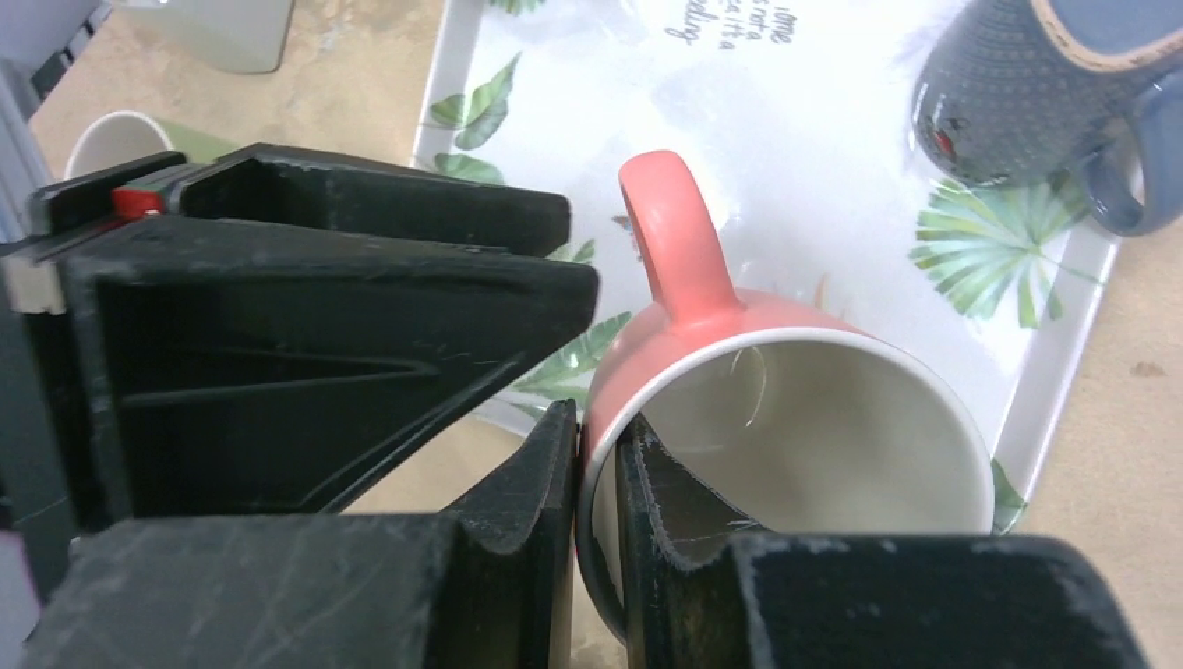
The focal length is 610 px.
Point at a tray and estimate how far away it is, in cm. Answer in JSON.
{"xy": [758, 84], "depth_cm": 26.6}
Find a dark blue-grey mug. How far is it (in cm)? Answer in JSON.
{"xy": [1049, 73], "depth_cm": 16.3}
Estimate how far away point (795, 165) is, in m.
0.262
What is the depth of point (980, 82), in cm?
18.6
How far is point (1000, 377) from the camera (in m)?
0.238
